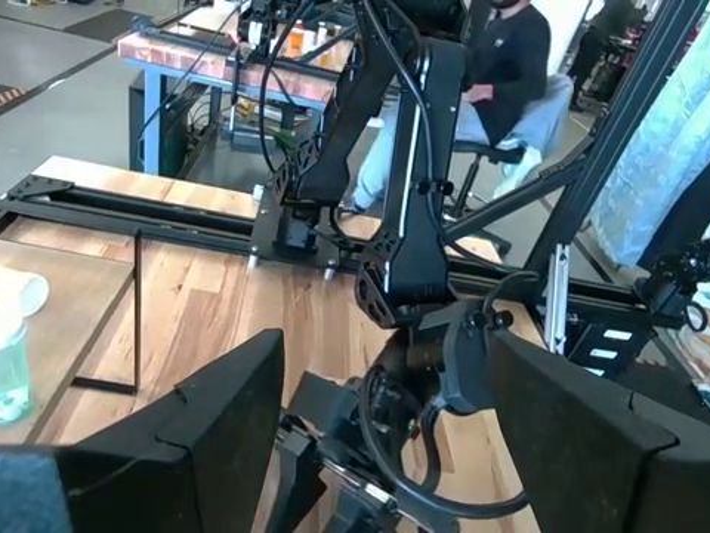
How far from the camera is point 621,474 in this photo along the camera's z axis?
64mm

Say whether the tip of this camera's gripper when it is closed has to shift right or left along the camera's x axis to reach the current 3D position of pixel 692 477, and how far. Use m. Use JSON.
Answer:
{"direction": "right", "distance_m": 0.028}

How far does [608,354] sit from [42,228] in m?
0.864

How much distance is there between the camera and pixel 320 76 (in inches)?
61.32

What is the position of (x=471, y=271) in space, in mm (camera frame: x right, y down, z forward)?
(181, 8, 749)

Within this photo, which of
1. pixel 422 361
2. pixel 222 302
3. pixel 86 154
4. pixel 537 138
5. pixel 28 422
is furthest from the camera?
pixel 86 154

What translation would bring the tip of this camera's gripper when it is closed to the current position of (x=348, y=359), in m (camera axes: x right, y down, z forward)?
(-0.017, 0.086, 0.440)

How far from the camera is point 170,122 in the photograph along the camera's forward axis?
180.6 centimetres

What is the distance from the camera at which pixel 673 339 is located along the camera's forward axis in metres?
2.431

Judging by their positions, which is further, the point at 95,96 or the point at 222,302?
the point at 95,96

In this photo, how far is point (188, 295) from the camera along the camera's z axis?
0.574m

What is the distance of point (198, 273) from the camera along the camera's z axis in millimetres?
613

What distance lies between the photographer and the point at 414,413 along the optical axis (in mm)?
333

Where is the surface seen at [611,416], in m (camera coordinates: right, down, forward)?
(0.036, 0.021, 0.068)

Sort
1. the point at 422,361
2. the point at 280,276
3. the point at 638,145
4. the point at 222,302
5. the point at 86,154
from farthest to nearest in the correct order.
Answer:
1. the point at 638,145
2. the point at 86,154
3. the point at 280,276
4. the point at 222,302
5. the point at 422,361

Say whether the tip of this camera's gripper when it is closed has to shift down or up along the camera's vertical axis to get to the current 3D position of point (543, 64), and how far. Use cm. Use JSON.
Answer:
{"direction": "up", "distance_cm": 18.9}

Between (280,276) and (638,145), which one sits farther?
(638,145)

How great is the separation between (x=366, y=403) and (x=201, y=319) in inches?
11.67

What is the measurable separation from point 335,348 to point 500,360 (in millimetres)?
468

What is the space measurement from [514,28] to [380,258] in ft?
0.722

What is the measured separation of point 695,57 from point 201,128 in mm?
2796

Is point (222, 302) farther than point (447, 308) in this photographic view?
Yes

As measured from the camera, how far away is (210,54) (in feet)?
4.990

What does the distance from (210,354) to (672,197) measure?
3.035 metres

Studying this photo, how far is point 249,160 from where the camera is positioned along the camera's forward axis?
2511mm

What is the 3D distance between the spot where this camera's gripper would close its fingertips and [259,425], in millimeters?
37

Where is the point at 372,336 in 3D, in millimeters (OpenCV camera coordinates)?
(21, 87, 592)
